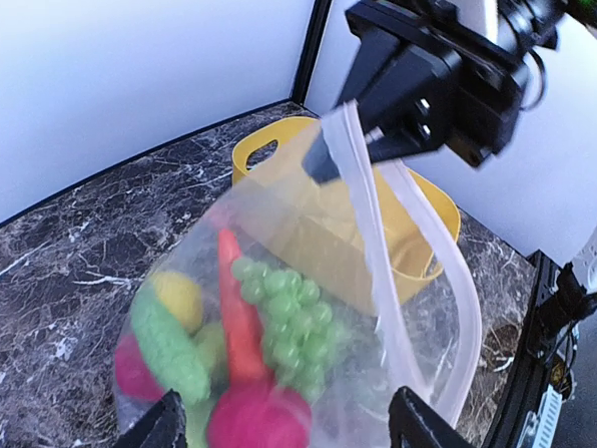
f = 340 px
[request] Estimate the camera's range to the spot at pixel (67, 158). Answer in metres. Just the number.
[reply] 0.470
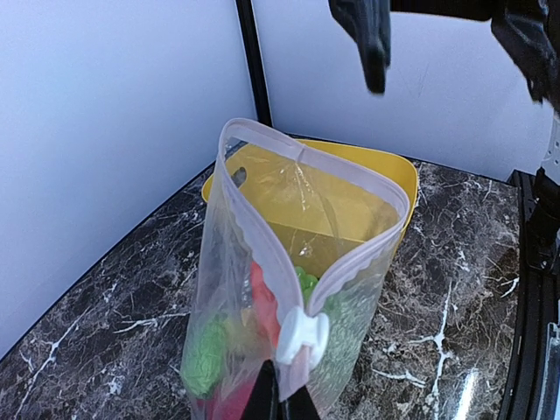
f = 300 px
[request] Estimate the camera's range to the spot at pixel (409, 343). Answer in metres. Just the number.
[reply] 0.335
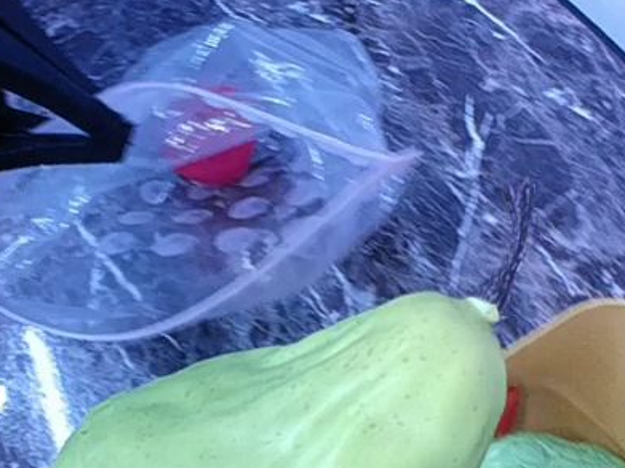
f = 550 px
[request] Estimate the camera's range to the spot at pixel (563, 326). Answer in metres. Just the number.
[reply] 0.232
